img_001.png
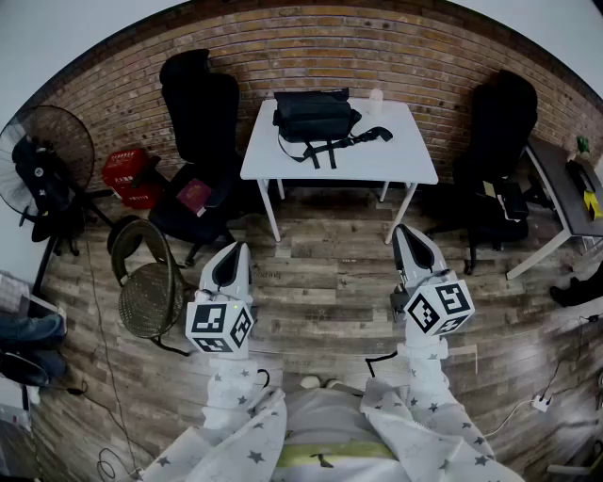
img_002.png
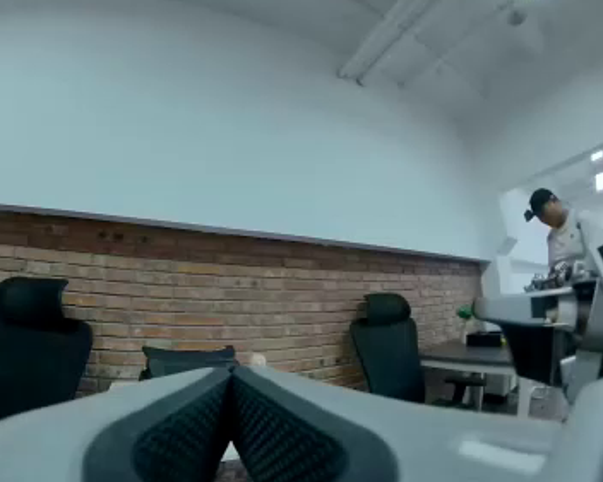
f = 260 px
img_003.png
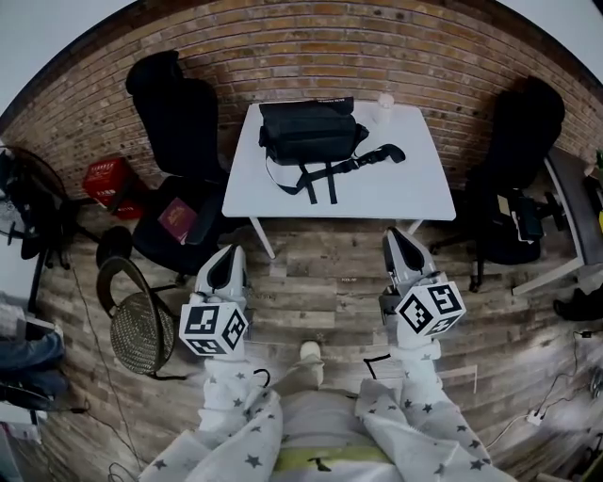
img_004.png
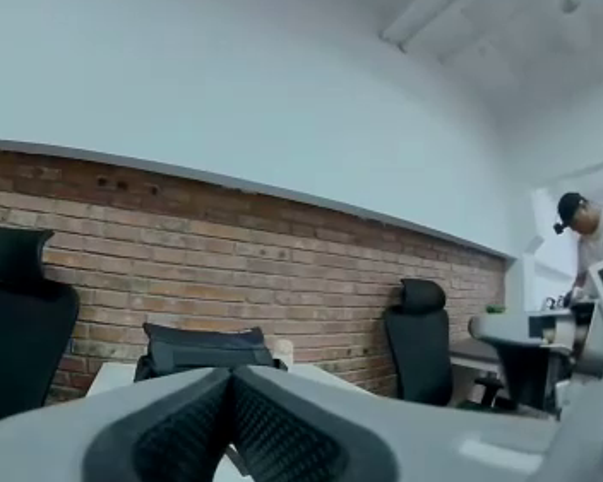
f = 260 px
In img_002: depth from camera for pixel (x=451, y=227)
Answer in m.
2.16 m
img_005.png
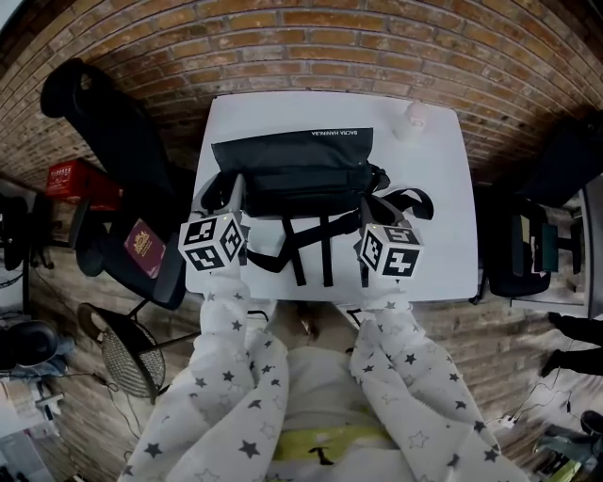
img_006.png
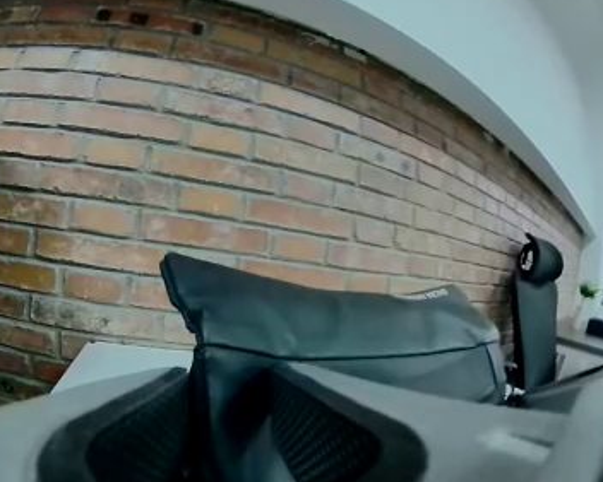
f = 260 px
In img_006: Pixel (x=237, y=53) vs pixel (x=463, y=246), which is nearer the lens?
pixel (x=237, y=53)
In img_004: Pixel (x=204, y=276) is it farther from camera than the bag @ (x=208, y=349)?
yes
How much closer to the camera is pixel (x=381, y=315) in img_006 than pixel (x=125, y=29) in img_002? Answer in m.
0.83 m
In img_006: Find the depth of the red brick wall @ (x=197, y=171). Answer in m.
0.41 m
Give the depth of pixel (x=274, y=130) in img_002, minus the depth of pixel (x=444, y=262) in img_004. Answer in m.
-0.37 m
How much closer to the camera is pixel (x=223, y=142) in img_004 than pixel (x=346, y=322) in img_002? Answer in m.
0.65 m
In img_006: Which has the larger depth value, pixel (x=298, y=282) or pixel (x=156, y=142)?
pixel (x=298, y=282)
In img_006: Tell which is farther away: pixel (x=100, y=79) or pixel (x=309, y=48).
pixel (x=309, y=48)
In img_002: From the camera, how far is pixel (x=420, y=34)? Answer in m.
1.93 m
